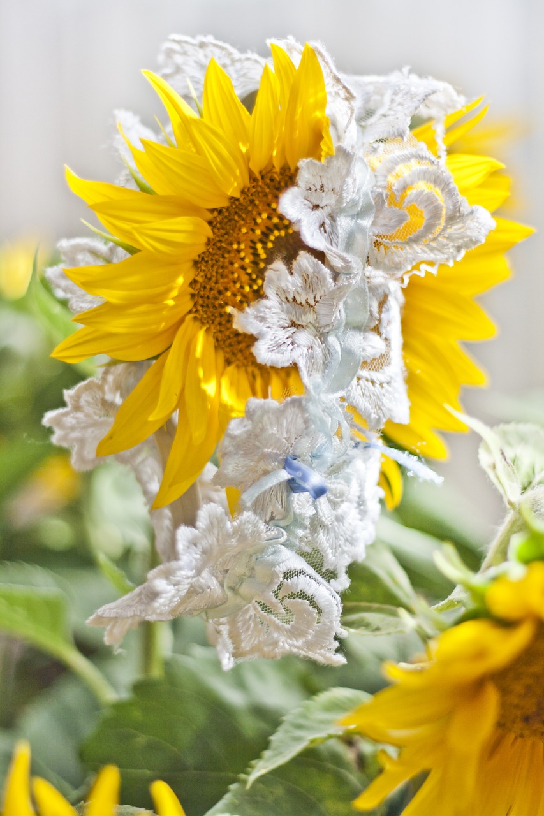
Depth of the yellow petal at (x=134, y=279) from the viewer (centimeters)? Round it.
36 cm or so.

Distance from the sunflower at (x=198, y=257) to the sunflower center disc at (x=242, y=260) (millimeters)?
Estimated: 14 mm.

